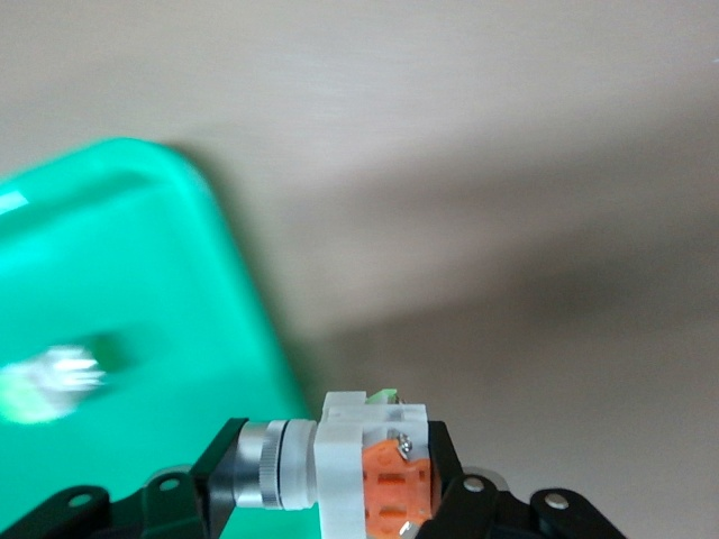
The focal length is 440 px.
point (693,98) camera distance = 19 cm
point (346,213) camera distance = 22 cm
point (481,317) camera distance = 23 cm
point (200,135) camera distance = 22 cm
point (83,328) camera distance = 26 cm
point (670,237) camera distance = 21 cm
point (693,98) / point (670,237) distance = 6 cm
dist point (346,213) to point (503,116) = 9 cm
